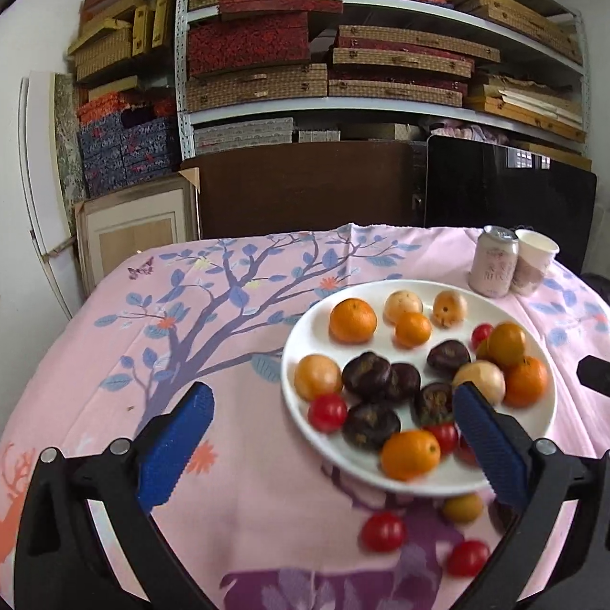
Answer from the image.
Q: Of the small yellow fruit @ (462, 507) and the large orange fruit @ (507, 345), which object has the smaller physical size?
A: small yellow fruit
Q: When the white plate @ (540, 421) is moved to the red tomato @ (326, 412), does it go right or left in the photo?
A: left
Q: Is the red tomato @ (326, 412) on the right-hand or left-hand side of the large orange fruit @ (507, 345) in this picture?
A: left
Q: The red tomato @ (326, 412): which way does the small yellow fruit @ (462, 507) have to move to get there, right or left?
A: left
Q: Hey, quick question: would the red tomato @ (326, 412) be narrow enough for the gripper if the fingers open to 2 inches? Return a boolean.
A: true
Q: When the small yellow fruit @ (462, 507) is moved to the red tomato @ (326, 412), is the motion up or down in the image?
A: up
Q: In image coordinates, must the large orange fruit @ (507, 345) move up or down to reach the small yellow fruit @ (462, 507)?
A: down
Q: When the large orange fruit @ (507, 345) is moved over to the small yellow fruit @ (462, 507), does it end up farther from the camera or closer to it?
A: closer
